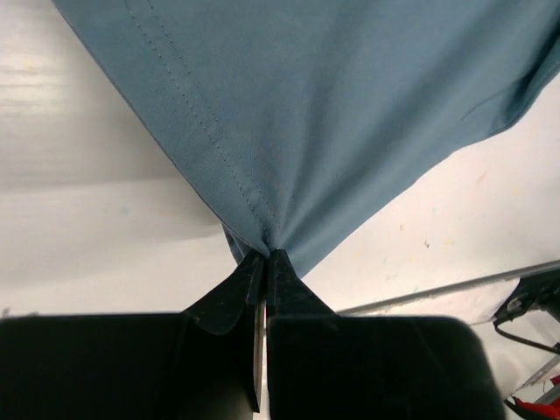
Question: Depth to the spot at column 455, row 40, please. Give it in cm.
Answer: 17.6 centimetres.

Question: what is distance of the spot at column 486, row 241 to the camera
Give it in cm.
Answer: Maybe 32.8 centimetres.

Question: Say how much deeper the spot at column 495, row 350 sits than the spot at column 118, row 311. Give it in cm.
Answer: Looks like 38.2 centimetres.

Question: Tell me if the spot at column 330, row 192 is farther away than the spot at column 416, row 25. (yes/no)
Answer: Yes

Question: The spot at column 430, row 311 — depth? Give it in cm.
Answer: The spot at column 430, row 311 sits about 37.5 centimetres away.

